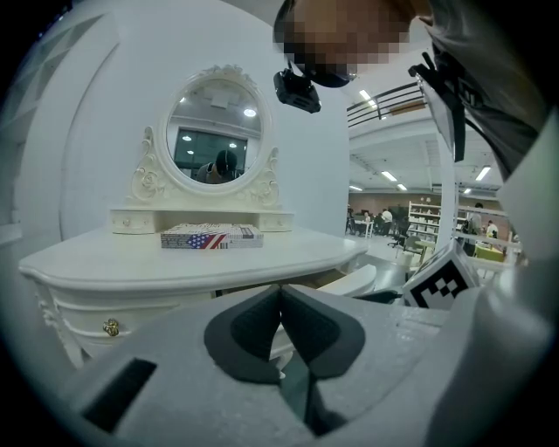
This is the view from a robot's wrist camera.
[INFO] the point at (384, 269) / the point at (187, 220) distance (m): 2.99
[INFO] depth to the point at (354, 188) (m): 4.42
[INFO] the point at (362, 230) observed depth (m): 4.62
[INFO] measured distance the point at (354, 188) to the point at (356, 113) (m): 2.51
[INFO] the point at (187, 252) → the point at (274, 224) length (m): 0.35
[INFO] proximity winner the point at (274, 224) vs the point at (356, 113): point at (274, 224)
